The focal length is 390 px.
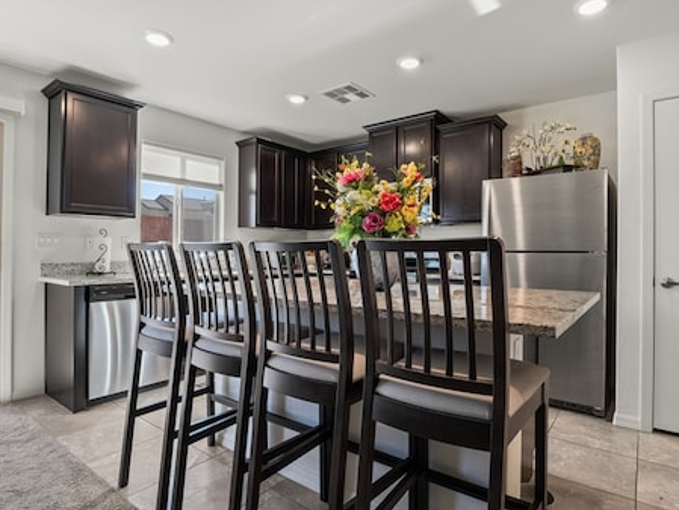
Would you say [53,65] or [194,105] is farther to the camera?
[194,105]

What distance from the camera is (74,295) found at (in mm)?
2924

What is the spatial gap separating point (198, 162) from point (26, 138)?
1.55m

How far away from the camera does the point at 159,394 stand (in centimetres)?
335

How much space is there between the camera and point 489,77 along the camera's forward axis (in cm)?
307

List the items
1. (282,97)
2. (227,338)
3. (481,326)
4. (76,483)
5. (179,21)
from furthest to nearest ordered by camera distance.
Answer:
(282,97) → (179,21) → (76,483) → (227,338) → (481,326)

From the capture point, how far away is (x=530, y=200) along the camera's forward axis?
297 cm

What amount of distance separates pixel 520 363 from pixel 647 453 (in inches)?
63.0

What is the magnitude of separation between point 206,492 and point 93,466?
28.4 inches

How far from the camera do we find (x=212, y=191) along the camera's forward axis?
4.58m

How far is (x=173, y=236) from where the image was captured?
167 inches

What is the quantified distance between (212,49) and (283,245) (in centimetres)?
212

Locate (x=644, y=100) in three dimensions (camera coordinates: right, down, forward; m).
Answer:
(2.01, -1.02, 2.47)

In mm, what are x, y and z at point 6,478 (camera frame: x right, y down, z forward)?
(-1667, 1122, 2088)

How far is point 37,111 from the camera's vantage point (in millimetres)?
3234

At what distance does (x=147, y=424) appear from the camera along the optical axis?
8.94 feet

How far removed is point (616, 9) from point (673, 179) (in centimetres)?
110

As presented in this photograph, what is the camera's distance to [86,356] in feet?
9.72

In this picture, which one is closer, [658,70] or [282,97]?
[658,70]

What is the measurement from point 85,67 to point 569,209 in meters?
3.84

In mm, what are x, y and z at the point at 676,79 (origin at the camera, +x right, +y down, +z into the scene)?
(2139, -1112, 2368)

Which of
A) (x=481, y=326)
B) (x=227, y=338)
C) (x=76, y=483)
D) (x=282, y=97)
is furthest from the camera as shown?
(x=282, y=97)

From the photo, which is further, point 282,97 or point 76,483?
point 282,97
